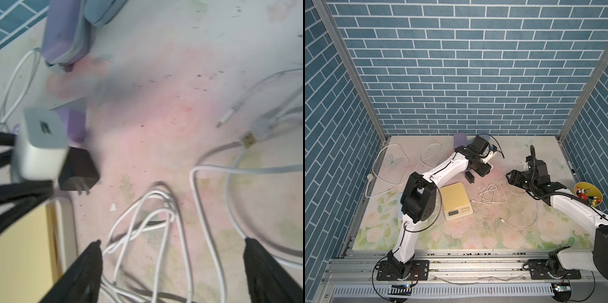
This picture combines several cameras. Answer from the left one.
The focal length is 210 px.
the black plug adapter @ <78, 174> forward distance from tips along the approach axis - 15.0cm.
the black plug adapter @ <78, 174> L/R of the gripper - Left.
